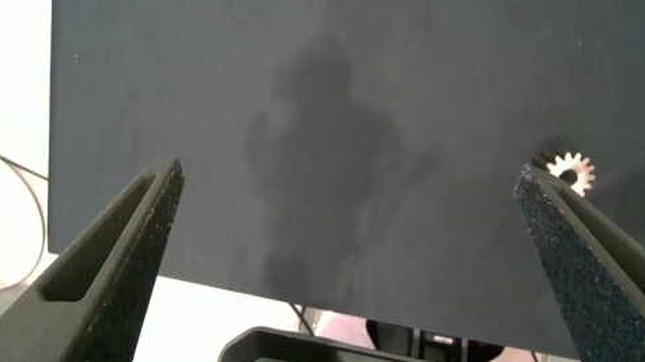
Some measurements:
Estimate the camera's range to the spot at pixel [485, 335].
417 mm
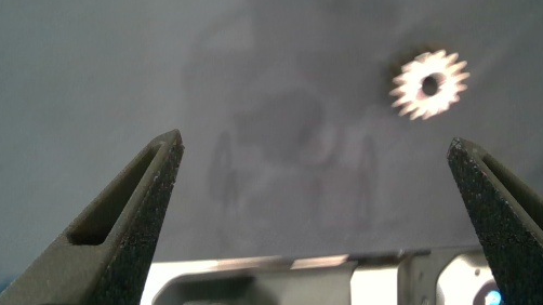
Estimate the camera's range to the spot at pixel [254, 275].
387 mm
